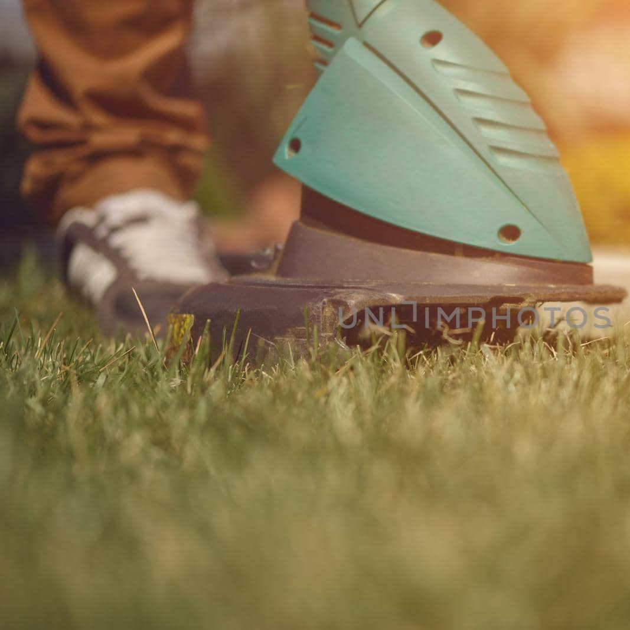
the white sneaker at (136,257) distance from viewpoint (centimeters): 100.8
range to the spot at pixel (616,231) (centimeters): 150.0
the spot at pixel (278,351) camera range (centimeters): 83.9
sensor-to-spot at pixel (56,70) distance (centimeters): 107.6
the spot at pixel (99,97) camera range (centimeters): 108.1
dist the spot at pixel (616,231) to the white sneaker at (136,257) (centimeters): 65.3
